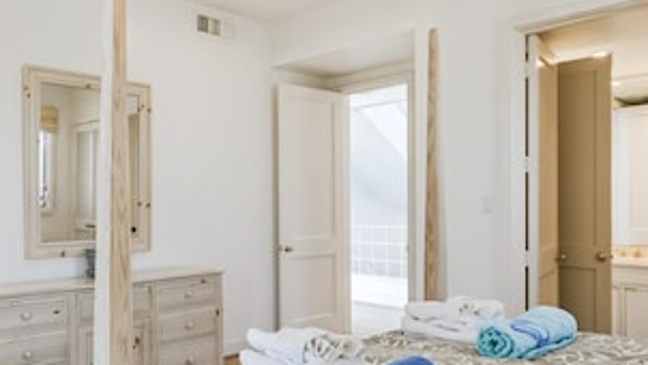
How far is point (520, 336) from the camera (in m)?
1.85
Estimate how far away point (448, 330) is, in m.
2.04
